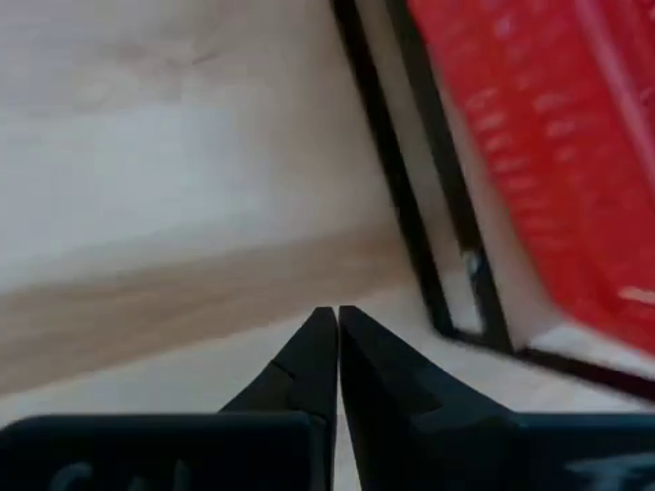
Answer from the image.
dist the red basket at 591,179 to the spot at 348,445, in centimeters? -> about 13.3 centimeters
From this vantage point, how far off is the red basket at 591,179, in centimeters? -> about 14.2 centimeters
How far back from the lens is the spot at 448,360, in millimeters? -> about 204 millimeters
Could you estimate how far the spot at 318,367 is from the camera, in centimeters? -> about 7.2 centimeters
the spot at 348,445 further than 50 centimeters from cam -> no
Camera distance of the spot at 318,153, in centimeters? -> about 18.1 centimeters
